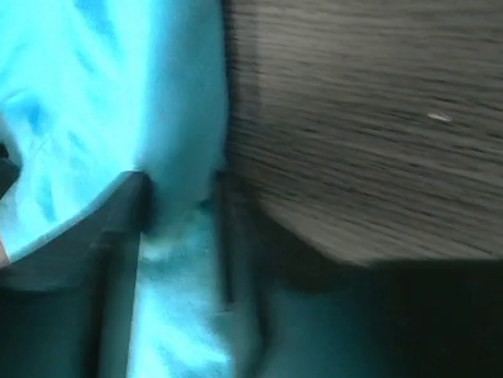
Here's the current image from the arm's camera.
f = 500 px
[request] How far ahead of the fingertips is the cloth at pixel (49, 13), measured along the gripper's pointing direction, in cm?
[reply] The cloth at pixel (49, 13): 4.4 cm.
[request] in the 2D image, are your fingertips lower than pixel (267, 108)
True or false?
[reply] True.
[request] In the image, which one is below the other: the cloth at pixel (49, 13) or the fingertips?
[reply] The fingertips appear below the cloth at pixel (49, 13) in the image.
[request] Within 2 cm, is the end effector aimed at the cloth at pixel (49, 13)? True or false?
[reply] False
